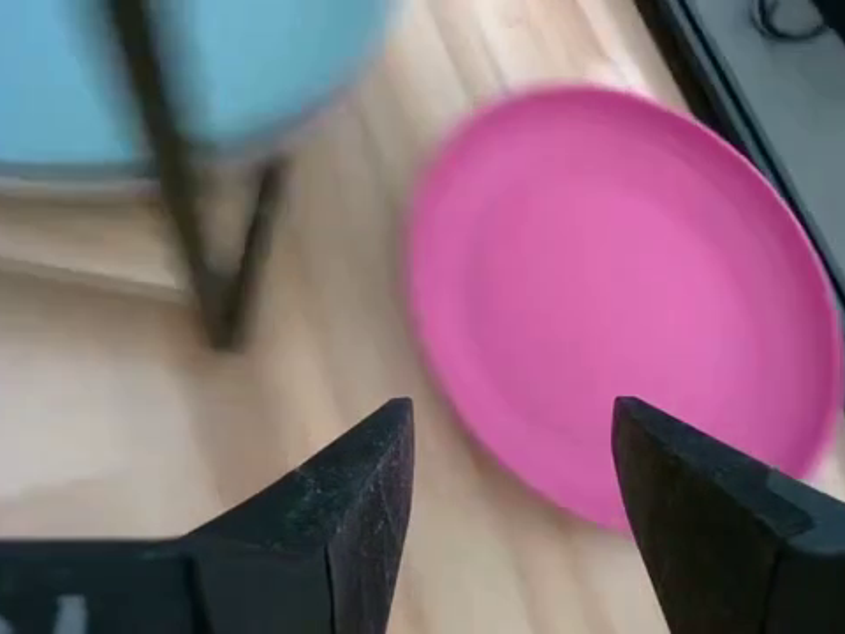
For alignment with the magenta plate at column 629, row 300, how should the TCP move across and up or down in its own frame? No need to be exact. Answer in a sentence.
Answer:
The in-plane displacement from the gripper axis to the magenta plate at column 629, row 300 amounts to 0.06 m to the right and 0.03 m down.
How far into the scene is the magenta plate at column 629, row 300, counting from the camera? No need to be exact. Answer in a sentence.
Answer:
The camera sees the magenta plate at a depth of 0.26 m.
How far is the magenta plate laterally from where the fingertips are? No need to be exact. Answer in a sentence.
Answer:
The left-right offset of the magenta plate with respect to the end effector is 0.06 m to the right.
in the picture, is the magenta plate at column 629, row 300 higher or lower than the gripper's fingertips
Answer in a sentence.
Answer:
In the picture, the magenta plate at column 629, row 300 appears higher than the gripper's fingertips.
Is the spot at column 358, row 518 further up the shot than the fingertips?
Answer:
No.
